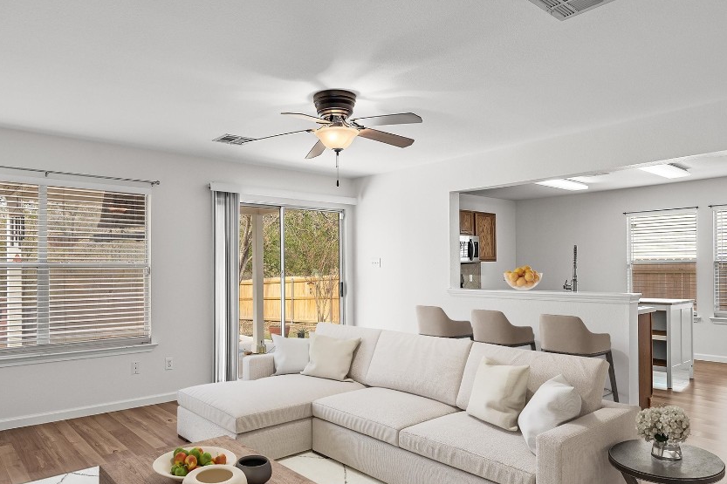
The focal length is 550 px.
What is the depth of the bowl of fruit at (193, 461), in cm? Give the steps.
Edges: (155, 472), (228, 450)
Actual span: about 34.2 cm
Span in the image = sqrt((228 - 155)^2 + (472 - 450)^2) = 76 px
Distance from the camera = focal length * actual span / span in the image = 550 * 34.2 / 76 = 247.5 cm
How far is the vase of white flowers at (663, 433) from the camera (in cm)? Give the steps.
Edges: (663, 405), (663, 460)
Actual span: about 25.0 cm
Span in the image = 460 - 405 = 55 px
Distance from the camera = focal length * actual span / span in the image = 550 * 25.0 / 55 = 250.0 cm
